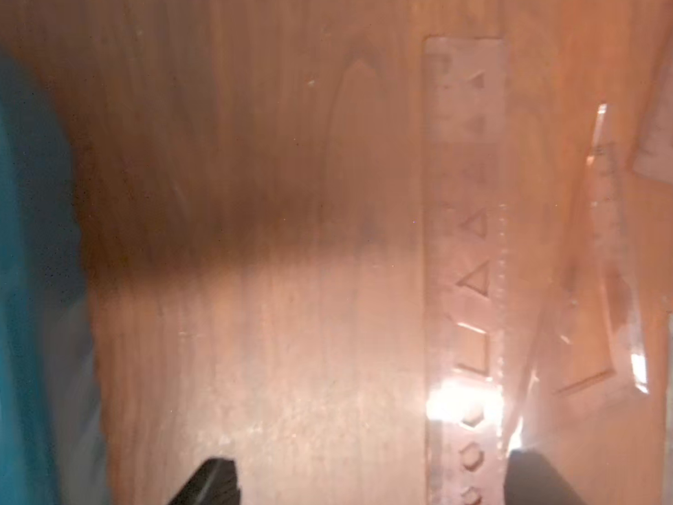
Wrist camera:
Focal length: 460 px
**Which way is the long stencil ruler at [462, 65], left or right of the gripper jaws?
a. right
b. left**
a

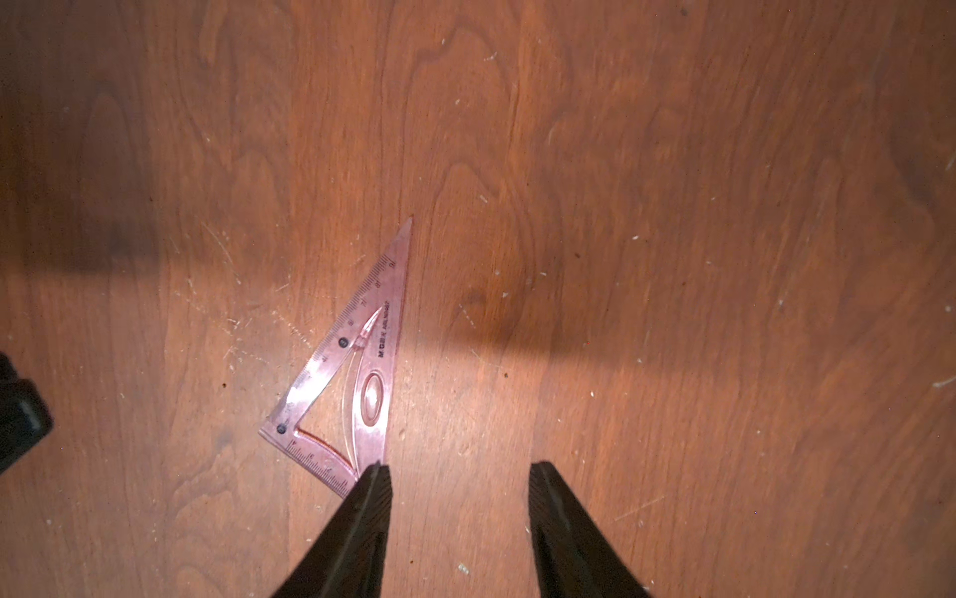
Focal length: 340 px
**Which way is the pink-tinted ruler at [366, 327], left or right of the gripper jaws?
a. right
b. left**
b

